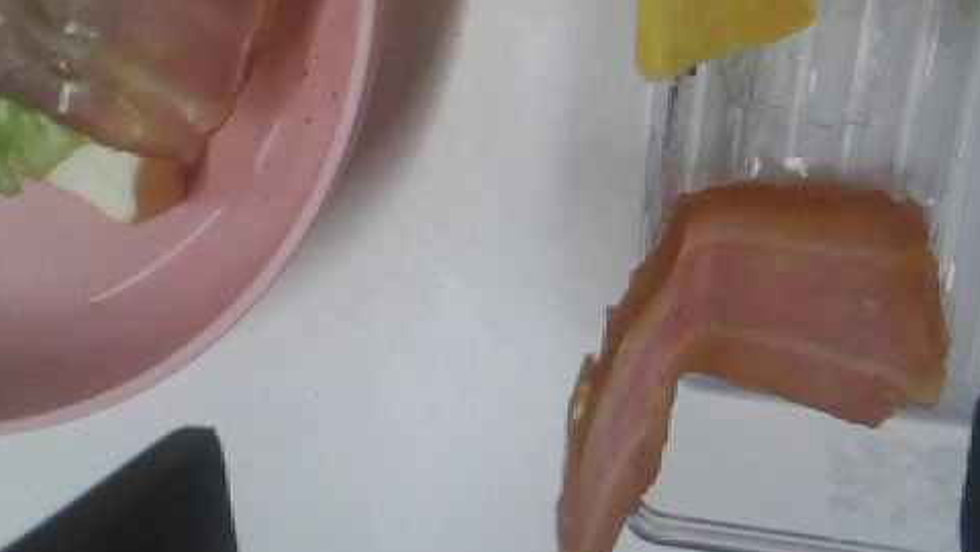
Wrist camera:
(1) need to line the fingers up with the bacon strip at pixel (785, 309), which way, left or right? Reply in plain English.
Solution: To line up with the bacon strip at pixel (785, 309), the gripper must shift right.
